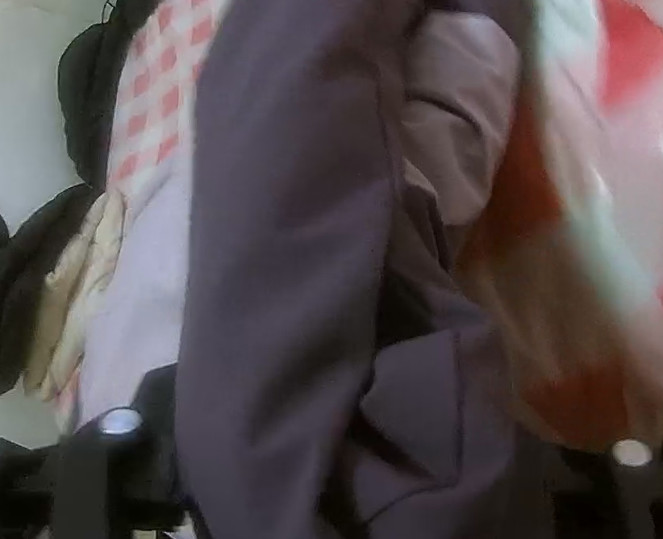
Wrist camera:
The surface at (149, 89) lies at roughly 95.2 cm from the camera.
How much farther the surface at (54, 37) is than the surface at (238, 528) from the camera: 119.1 cm.
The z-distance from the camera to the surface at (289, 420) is 8.0 cm.
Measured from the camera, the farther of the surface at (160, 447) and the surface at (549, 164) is the surface at (549, 164).
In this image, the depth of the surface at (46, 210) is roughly 75.2 cm.
